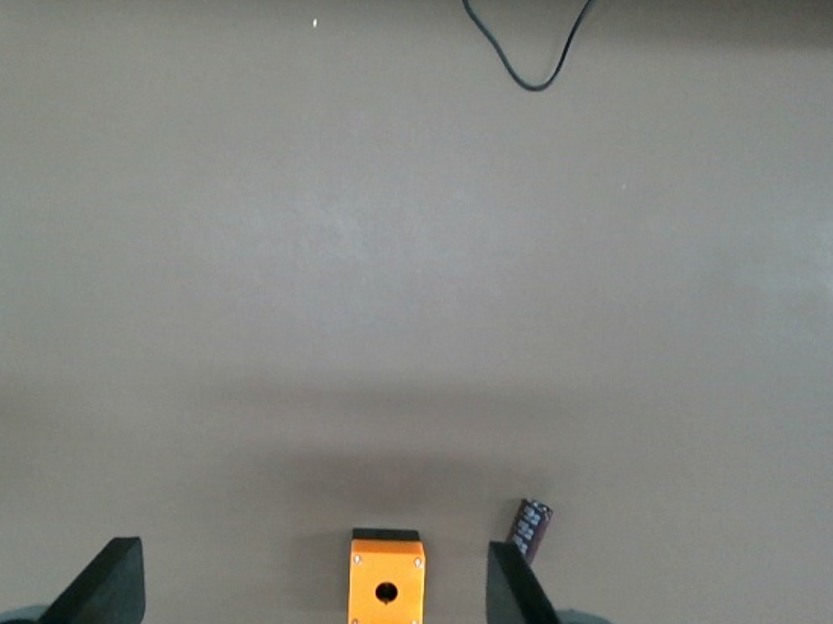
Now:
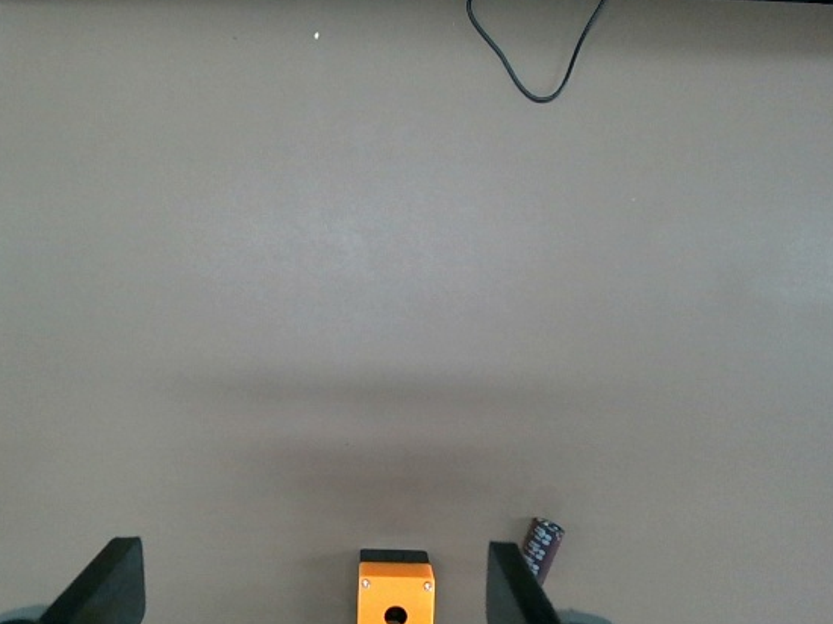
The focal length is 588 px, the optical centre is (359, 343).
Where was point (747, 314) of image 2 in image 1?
[734, 300]
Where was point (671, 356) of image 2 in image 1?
[659, 341]
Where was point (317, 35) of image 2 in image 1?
[315, 22]
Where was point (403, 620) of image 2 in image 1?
[394, 595]
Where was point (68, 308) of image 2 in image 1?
[68, 288]
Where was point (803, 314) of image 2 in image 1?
[788, 301]
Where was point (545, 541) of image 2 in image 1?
[534, 521]
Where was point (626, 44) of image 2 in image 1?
[618, 34]
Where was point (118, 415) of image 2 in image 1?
[117, 394]
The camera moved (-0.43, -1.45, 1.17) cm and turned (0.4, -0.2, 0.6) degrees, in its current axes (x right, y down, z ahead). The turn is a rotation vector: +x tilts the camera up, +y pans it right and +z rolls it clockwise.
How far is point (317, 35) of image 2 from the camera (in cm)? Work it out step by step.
Same point in image 1: (315, 22)
Lens distortion: small
Corrected for the turn = (315, 22) rotated by (-0.4, 0.2, -0.6) degrees = (314, 28)
Shift in y = 28 - 35 = -7 px, too small to triangulate
Estimated depth ≈ 56.8 cm
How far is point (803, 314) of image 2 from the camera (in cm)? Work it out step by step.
Same point in image 1: (788, 301)
Lens distortion: small
Corrected for the turn = (788, 301) rotated by (-0.4, 0.2, -0.6) degrees = (790, 301)
Shift in x = 790 - 803 = -13 px
Pixels from centre = 790 - 359 = 431 px
Depth = (focal length × move right - pixels from centre × move ahead) / shift = (588 × (-0.43) - 431 × 1.17) / (-13) = (-252.84 - 504.27) / (-13) = -757.11 / (-13) = 58.2 cm
